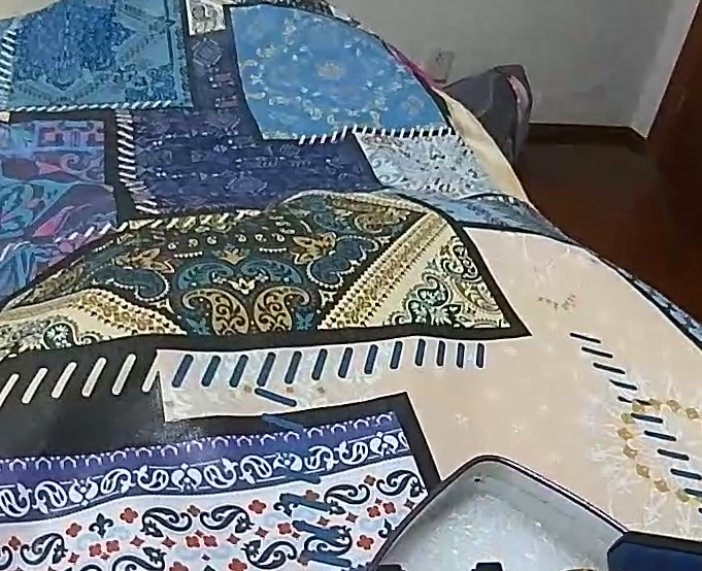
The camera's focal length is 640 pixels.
What's the distance from my viewpoint to the point at (388,443)? Answer in inches.
Answer:
8.1
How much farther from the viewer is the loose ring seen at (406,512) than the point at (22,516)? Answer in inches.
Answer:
no loose ring visible
patchwork bedspread visible?
Answer:
yep
